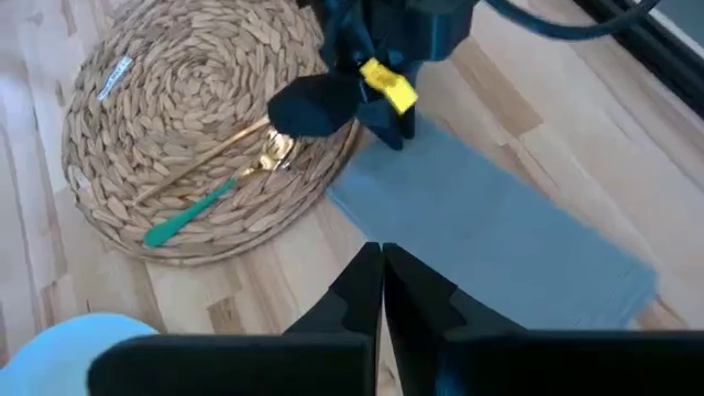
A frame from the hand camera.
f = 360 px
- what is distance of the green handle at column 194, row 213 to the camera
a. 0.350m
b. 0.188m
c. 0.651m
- a. 0.350m
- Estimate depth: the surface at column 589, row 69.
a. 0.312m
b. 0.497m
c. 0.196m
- a. 0.312m
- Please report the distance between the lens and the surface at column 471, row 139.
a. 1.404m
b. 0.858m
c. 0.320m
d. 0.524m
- c. 0.320m
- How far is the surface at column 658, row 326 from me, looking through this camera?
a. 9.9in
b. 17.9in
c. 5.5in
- a. 9.9in
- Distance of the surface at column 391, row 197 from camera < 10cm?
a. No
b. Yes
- a. No
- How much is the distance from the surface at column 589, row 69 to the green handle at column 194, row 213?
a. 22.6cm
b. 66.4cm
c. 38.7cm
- c. 38.7cm
